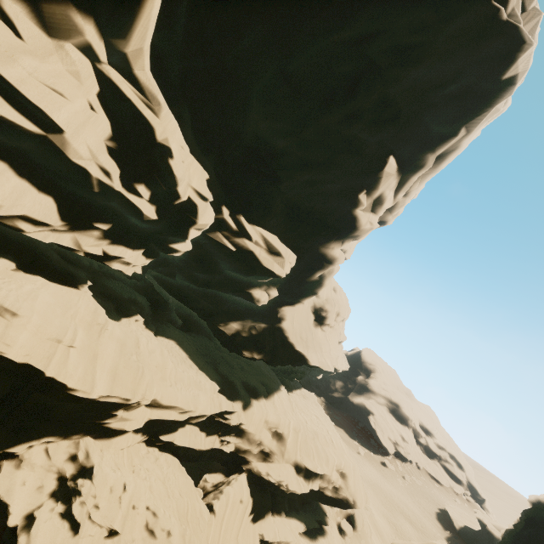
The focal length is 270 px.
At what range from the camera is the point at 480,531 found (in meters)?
40.4

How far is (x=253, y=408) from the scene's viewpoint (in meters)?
22.0

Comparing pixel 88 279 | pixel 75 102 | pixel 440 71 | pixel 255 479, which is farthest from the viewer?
pixel 255 479

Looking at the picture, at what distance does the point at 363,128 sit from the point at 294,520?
3200 centimetres

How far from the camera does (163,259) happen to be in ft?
56.9

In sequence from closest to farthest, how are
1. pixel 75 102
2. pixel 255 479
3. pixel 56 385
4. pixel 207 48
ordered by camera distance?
1. pixel 75 102
2. pixel 56 385
3. pixel 207 48
4. pixel 255 479

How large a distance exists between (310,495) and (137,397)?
22.3 m

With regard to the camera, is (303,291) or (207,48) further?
(303,291)

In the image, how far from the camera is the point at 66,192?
9.39 metres

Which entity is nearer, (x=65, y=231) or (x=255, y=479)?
(x=65, y=231)

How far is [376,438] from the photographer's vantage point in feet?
200

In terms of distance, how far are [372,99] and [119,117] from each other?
1447 cm

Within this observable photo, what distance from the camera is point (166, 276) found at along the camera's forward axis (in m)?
21.9

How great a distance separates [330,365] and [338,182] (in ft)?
52.0

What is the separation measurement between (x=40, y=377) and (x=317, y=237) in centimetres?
1808

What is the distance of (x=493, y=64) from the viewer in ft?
52.2

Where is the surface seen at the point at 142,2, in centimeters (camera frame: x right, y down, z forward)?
(-324, -673, 680)

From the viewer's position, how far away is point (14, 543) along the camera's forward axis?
9406 millimetres

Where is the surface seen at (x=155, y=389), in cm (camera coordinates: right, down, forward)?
(-571, 576, 1330)

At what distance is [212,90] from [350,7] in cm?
811

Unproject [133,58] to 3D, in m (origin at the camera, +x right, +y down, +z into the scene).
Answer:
(-4.40, -6.77, 8.61)

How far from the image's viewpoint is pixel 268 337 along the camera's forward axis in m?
23.4

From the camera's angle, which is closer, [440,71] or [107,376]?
[107,376]
